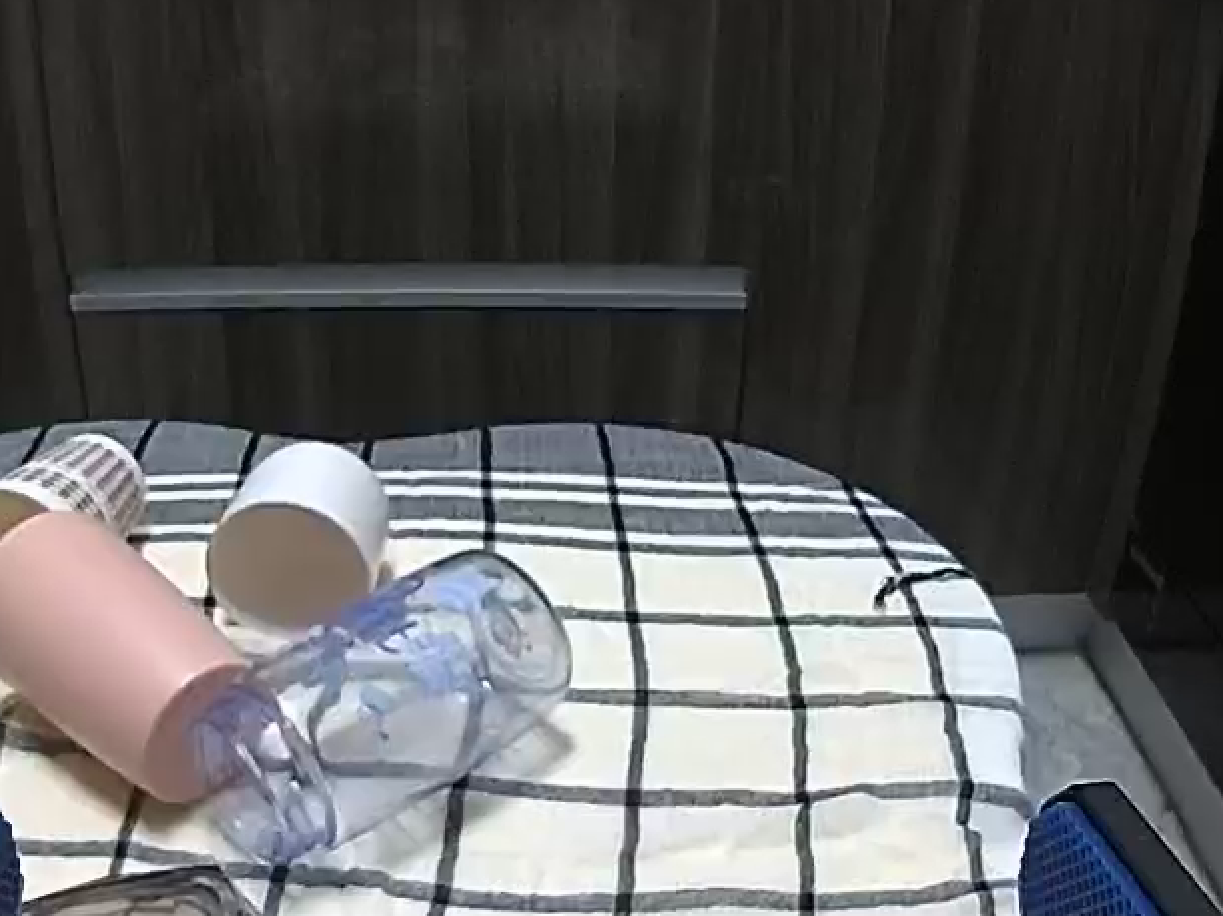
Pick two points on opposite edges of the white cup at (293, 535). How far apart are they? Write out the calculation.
Real size ~ 6.6 cm
Edges: (222, 515), (383, 561)
Size in pixels = sqrt((383 - 222)**2 + (561 - 515)**2) = 167 px
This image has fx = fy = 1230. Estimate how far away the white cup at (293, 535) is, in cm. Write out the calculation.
Depth = focal length * real size / size in pixels = 1230 * 6.6 / 167 = 48.6 cm
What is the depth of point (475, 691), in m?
0.392
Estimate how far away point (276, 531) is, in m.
0.472
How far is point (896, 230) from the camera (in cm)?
100.9
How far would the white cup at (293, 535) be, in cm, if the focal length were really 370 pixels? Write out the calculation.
Depth = focal length * real size / size in pixels = 370 * 6.6 / 167 = 14.6 cm
